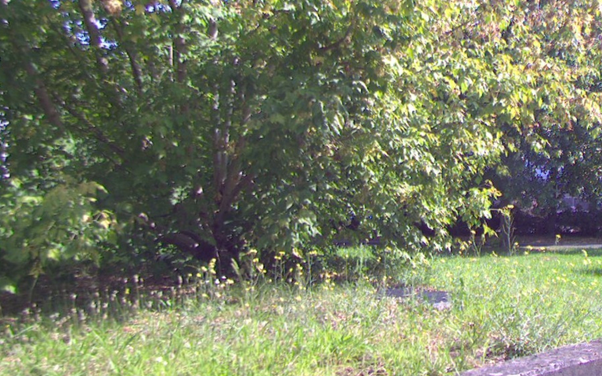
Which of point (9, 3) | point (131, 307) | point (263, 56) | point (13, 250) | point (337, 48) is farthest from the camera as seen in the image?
point (263, 56)

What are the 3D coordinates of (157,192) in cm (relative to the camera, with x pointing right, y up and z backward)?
(-108, -3, -535)

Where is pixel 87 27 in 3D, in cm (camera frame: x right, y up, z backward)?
(-175, 127, -590)

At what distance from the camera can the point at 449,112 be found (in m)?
6.00

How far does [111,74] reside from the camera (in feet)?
22.0

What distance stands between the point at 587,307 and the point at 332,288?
7.63 ft

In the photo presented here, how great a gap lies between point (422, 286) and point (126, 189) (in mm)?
2454

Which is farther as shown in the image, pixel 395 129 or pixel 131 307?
pixel 395 129

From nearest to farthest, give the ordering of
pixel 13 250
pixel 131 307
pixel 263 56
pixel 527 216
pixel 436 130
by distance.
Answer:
pixel 13 250 → pixel 131 307 → pixel 263 56 → pixel 436 130 → pixel 527 216

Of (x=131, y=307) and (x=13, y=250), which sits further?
(x=131, y=307)

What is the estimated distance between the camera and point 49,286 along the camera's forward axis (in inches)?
227

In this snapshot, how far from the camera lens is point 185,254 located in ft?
20.4

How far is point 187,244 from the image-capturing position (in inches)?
270

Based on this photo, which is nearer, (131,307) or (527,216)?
(131,307)

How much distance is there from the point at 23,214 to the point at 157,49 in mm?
1517

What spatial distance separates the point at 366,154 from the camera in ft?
18.8

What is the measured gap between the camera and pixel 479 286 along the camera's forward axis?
5.03m

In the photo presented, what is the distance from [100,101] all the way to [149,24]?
170 cm

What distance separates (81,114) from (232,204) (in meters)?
1.99

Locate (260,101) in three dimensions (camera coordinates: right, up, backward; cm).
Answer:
(-25, 56, -457)

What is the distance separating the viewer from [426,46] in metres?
4.36

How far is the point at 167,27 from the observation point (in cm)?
476

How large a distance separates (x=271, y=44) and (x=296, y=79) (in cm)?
116
